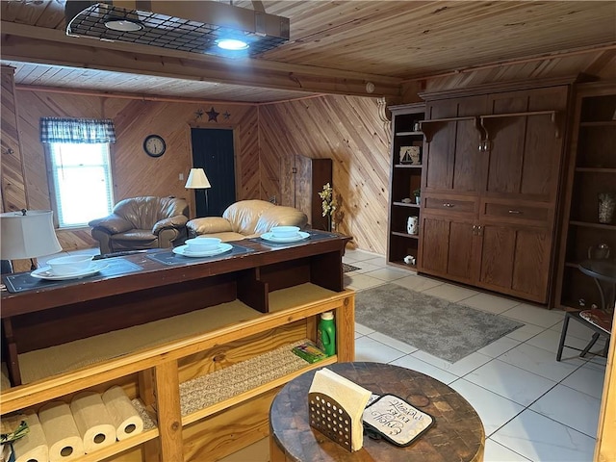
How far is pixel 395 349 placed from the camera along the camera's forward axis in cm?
335

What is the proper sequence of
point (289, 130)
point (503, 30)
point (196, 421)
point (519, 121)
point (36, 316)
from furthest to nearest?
point (289, 130) → point (519, 121) → point (503, 30) → point (196, 421) → point (36, 316)

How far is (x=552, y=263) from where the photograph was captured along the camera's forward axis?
4.02 metres

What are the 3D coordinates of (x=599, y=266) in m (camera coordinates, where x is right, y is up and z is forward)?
(2.21, -0.27, 3.19)

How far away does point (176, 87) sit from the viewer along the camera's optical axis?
6203 millimetres

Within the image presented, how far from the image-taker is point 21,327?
65.1 inches

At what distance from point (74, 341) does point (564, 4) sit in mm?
3390

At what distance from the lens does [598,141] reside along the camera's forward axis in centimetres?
396

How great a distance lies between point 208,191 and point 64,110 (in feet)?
8.82

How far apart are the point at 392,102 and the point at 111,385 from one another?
196 inches

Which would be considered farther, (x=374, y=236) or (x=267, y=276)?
(x=374, y=236)

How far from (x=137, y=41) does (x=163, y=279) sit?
0.92 meters

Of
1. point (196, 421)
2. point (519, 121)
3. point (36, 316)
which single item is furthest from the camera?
point (519, 121)

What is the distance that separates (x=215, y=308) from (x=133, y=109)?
6.09 metres

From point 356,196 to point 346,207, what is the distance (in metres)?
0.29

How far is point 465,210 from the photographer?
15.2ft

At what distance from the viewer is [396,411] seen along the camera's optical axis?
4.91 ft

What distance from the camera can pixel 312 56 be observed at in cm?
412

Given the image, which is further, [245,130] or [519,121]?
[245,130]

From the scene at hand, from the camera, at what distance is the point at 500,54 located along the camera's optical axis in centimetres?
423

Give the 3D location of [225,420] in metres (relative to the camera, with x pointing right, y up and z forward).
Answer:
(-0.43, -0.98, 2.17)

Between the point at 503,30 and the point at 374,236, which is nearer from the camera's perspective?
the point at 503,30

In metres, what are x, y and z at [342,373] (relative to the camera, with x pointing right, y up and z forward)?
(0.14, -0.60, 1.78)
